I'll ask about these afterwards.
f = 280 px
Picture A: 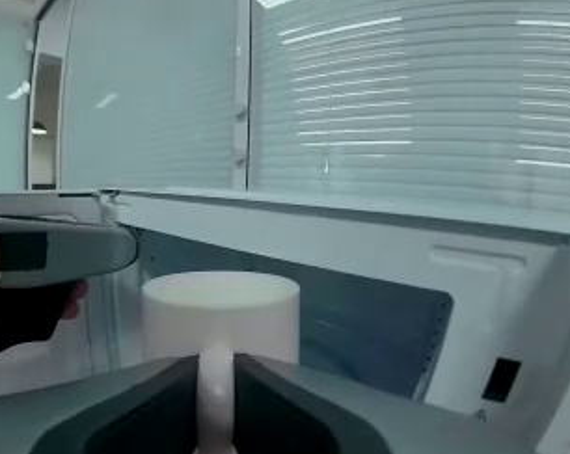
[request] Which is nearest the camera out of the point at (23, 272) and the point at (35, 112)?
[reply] point at (23, 272)
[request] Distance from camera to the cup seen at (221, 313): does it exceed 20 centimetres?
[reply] no
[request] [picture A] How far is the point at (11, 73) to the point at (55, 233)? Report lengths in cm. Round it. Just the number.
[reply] 288
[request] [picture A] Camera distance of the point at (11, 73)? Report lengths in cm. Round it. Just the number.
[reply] 150
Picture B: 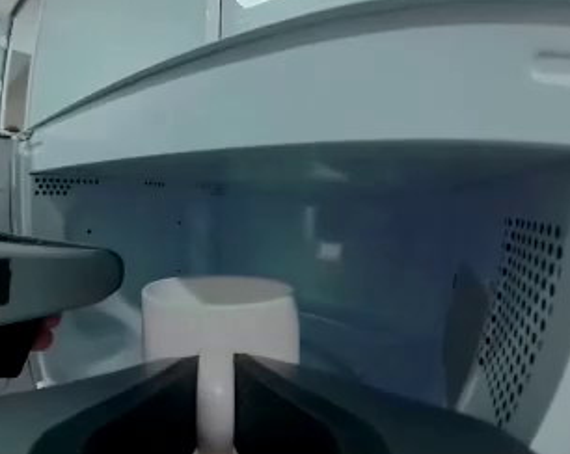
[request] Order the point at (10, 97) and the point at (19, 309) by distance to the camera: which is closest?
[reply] point at (19, 309)
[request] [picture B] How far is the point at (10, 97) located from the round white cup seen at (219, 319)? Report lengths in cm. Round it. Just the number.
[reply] 287
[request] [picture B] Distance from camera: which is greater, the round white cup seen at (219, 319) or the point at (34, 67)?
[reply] point at (34, 67)
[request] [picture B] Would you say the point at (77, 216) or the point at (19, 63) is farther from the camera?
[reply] point at (19, 63)
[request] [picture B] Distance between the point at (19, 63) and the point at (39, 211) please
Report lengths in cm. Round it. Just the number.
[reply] 280
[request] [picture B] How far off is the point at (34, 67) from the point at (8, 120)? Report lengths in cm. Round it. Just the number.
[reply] 111
